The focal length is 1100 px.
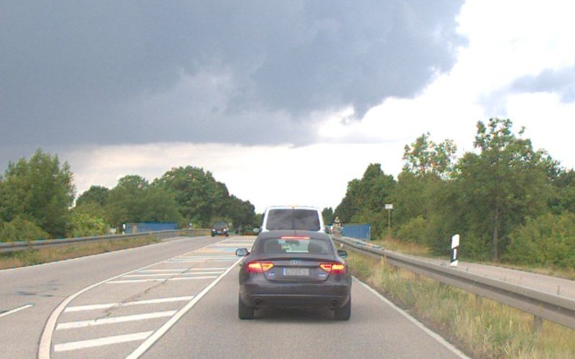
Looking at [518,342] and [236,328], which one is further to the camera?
[236,328]

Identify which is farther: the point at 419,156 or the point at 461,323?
the point at 419,156

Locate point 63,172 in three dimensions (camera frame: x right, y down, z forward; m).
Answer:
(-12.50, -0.36, 61.95)

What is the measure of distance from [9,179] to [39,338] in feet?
159

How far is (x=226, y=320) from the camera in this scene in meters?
17.2

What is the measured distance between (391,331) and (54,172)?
4802 cm

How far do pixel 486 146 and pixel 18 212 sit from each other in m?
25.7

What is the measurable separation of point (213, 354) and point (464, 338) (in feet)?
11.5

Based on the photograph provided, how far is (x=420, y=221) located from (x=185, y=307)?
47.5 meters

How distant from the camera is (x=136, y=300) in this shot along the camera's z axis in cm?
2143

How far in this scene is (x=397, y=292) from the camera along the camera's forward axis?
23.2 metres

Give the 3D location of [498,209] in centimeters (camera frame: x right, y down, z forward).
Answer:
(919, 124, 4777)

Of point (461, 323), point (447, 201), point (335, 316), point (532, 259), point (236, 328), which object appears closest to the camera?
point (461, 323)

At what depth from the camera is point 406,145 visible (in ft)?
208

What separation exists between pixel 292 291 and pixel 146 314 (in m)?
2.88

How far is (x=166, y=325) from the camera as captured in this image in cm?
1645

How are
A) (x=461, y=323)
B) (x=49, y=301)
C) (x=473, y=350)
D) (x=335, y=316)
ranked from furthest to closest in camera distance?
(x=49, y=301) → (x=335, y=316) → (x=461, y=323) → (x=473, y=350)

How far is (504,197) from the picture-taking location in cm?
4637

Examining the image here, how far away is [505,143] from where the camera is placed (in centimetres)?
4842

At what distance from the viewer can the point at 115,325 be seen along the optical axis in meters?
16.3

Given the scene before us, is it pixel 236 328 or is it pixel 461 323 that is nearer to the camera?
pixel 461 323

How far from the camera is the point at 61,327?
52.5 ft

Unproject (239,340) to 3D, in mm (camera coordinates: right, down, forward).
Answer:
(-640, 2025, 14488)
